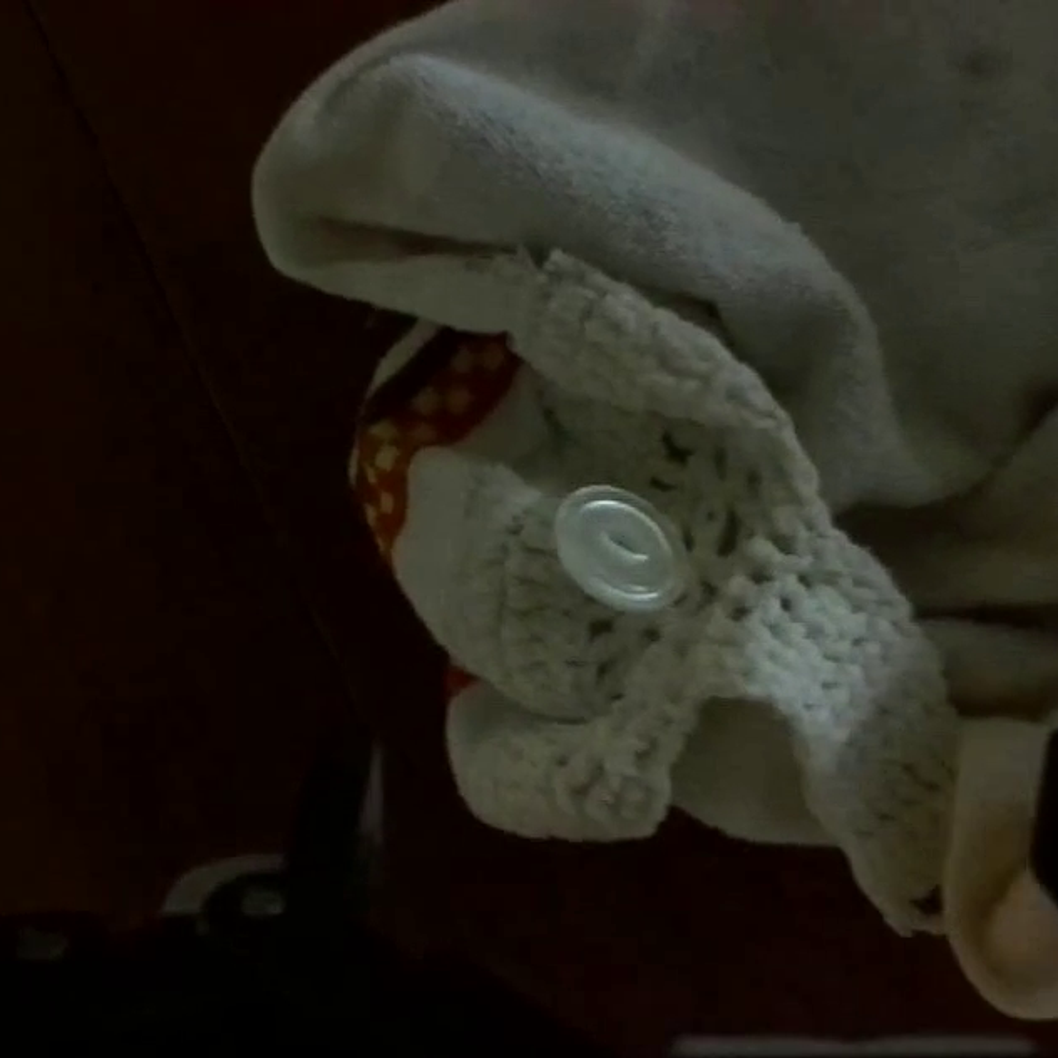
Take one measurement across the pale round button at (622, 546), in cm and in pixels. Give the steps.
Real size: about 2.4 cm
Edge pixels: (581, 588), (658, 511)
Size in the image = sqrt((658 - 581)^2 + (588 - 511)^2) = 109 px
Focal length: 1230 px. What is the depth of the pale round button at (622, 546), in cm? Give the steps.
Distance from the camera = focal length * real size / size in the image = 1230 * 2.4 / 109 = 27.1 cm
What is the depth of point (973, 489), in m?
0.301
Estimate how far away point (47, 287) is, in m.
0.362
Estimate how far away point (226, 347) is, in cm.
35.3
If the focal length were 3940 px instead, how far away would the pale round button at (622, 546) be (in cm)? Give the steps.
Distance from the camera = focal length * real size / size in the image = 3940 * 2.4 / 109 = 86.8 cm
